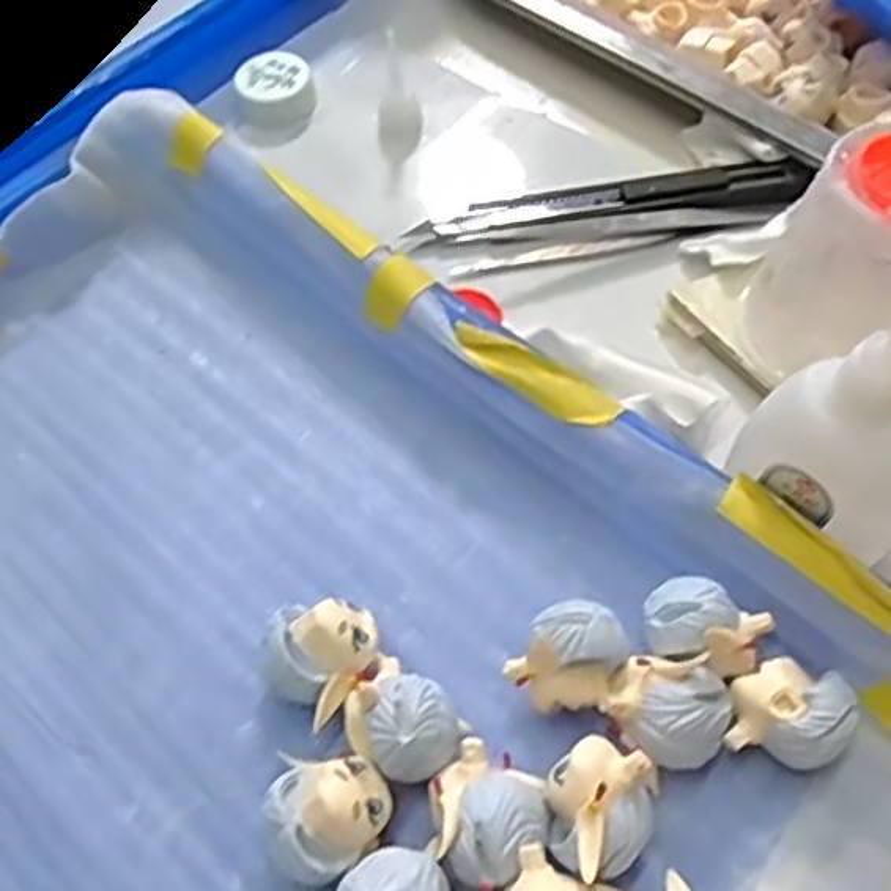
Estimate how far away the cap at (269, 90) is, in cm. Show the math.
Edge pixels: (234, 90), (316, 90)
Physical span: about 3.1 cm
Apparent span = 316 - 234 = 82 px
Focal length: about 940 px
Distance from the camera = focal length * physical span / apparent span = 940 * 3.1 / 82 = 35.5 cm
